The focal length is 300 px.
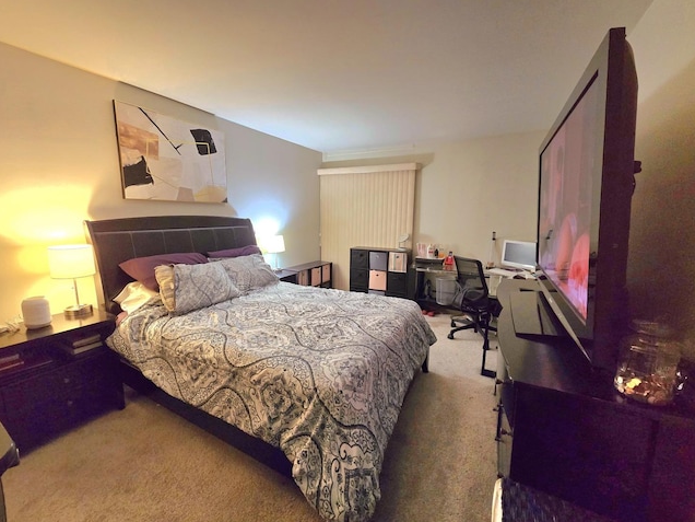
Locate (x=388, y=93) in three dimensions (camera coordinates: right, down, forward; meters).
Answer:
(0.36, -1.47, 2.59)

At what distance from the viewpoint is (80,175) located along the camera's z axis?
2296 mm

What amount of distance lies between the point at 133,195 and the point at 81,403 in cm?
164

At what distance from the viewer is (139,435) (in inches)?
75.0

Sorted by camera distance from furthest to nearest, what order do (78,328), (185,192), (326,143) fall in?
(326,143) → (185,192) → (78,328)

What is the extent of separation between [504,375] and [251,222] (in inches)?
128

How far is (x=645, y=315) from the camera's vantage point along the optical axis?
1.30 m

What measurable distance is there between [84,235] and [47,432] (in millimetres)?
1384

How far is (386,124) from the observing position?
3444 millimetres

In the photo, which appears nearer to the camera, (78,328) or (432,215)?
(78,328)

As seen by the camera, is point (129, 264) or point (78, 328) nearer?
point (78, 328)

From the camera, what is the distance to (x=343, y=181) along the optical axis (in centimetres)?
495

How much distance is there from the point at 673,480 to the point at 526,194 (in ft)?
11.9

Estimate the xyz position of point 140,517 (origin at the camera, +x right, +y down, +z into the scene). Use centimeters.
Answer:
(-97, 120, 139)

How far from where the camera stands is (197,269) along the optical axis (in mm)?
2393

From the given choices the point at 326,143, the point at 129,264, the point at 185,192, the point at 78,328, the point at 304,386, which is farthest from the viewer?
the point at 326,143

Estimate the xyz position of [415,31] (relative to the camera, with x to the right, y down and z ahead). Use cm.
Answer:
(40, -134, 173)

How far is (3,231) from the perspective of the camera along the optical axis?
1.97 m

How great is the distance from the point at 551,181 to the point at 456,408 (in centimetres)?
166

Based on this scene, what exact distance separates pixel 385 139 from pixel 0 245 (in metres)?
3.93

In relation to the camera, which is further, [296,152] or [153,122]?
[296,152]

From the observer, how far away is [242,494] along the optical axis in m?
1.51

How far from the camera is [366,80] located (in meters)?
2.34
